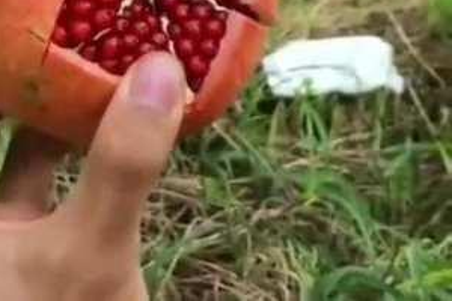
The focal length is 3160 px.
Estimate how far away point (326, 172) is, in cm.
391.0
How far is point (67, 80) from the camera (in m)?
2.161
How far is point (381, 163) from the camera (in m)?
3.972
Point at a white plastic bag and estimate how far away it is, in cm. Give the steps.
Location: (333, 66)
Endpoints: (264, 69), (393, 65)
Size in pixels = √((393 - 264)² + (69 - 65)²) = 129 px
Physical size ≈ 17.0 cm
Distance from the camera = focal length × physical size / size in pixels = 3160 × 17.0 / 129 = 416.4 cm
